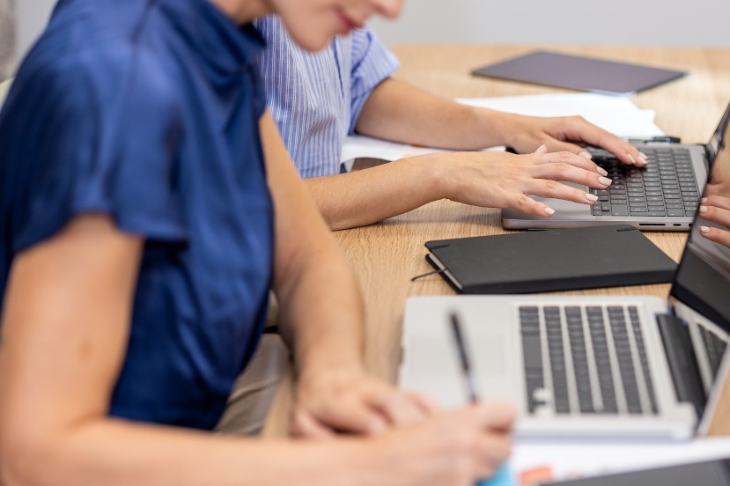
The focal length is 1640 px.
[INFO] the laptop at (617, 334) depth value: 126 centimetres.
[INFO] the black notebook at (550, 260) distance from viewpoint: 141 centimetres.
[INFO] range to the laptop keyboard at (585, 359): 122 centimetres.
